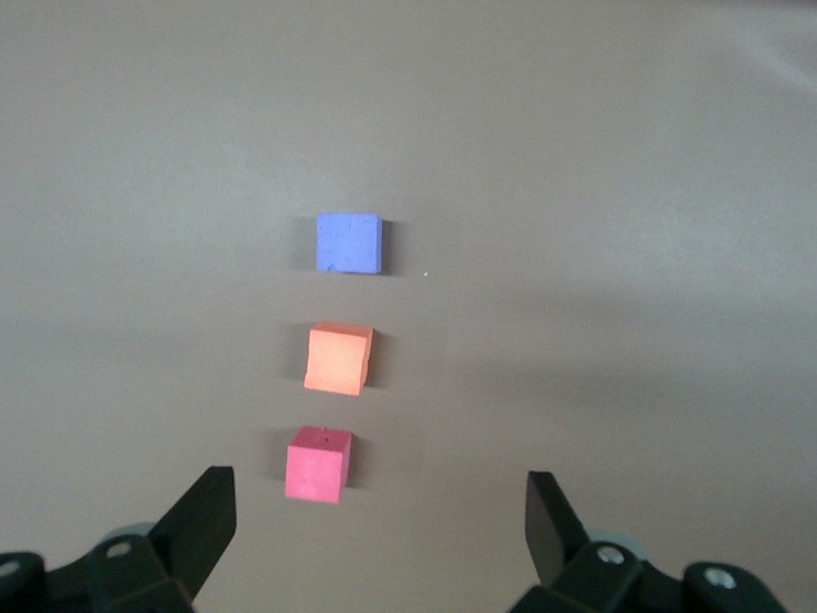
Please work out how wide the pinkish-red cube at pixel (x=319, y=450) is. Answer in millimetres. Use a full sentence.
The true width of the pinkish-red cube at pixel (x=319, y=450) is 65 mm.
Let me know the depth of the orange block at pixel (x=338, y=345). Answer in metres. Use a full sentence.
From the lens, the orange block at pixel (x=338, y=345) is about 0.514 m away.
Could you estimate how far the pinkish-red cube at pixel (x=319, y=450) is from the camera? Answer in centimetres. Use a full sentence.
The camera sees the pinkish-red cube at pixel (x=319, y=450) at a depth of 53.1 cm.
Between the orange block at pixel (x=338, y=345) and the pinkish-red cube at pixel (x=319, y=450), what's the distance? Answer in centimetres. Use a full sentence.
The actual distance between the orange block at pixel (x=338, y=345) and the pinkish-red cube at pixel (x=319, y=450) is close to 11.7 cm.
